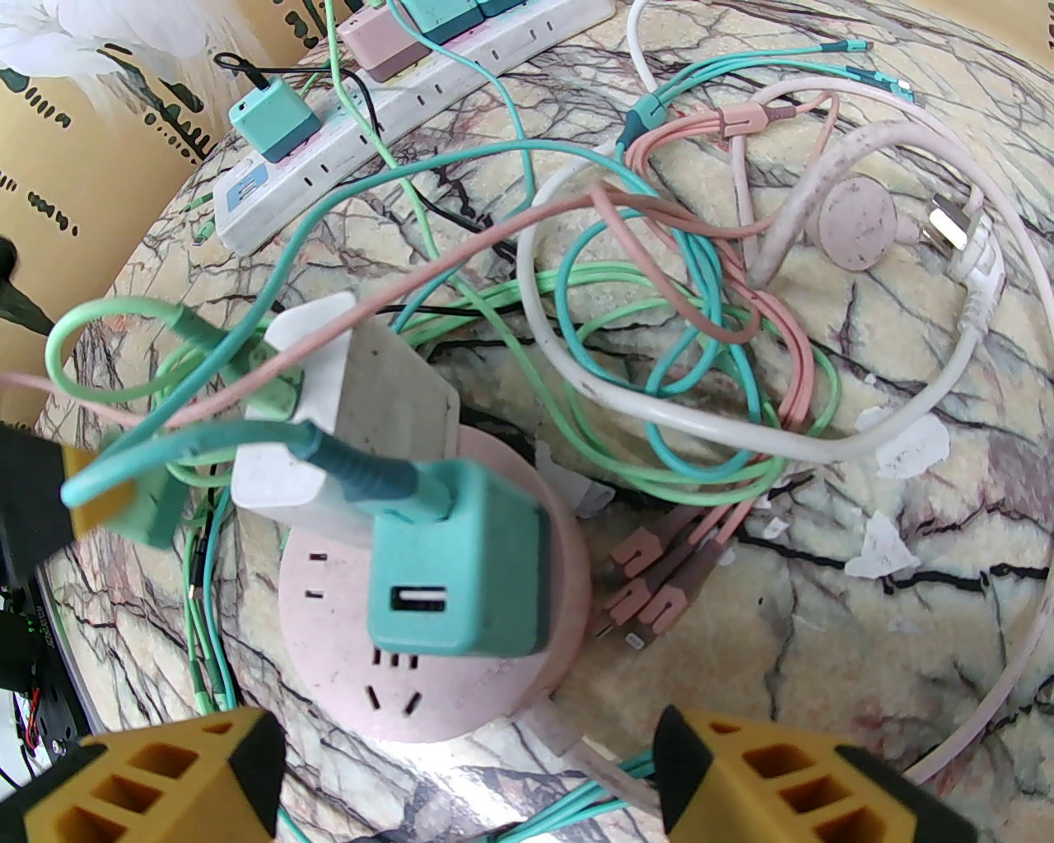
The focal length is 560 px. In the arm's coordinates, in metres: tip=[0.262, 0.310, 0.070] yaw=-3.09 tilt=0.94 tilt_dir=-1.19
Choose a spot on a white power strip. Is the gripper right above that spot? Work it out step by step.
White power strip: pixel (261, 197)
Spot straight below the gripper: (578, 677)
Gap right in the image ≈ -0.165 m
Gap up in the image ≈ 0.252 m
Image right, in the arm's axes = (cos(yaw), sin(yaw)) = (cos(-3.09), sin(-3.09)) = (-0.999, -0.052)
Image up, in the arm's axes = (-sin(yaw), cos(yaw)) = (0.052, -0.999)
Move = gap right * image right + gap up * image up = -0.165 * (-0.999, -0.052) + 0.252 * (0.052, -0.999) = (0.178, -0.243) m
Target = tip + move = (0.262, 0.310) + (0.178, -0.243) = (0.440, 0.067) m
Distance to move = sqrt(0.178^2 + (-0.243)^2) = 0.301 m
Lined up (within 0.02 m)? 0.301 >= 0.02, so no
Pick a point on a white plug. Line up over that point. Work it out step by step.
White plug: pixel (371, 393)
Spot straight below the gripper: (578, 677)
Gap right in the image ≈ -0.030 m
Gap up in the image ≈ 0.068 m
Image right, in the arm's axes = (cos(yaw), sin(yaw)) = (cos(-3.09), sin(-3.09)) = (-0.999, -0.052)
Image up, in the arm's axes = (-sin(yaw), cos(yaw)) = (0.052, -0.999)
Move = gap right * image right + gap up * image up = -0.030 * (-0.999, -0.052) + 0.068 * (0.052, -0.999) = (0.034, -0.066) m
Target = tip + move = (0.262, 0.310) + (0.034, -0.066) = (0.296, 0.244) m
Distance to move = sqrt(0.034^2 + (-0.066)^2) = 0.074 m
Lined up already (within 0.02 m)? 0.074 >= 0.02, so no
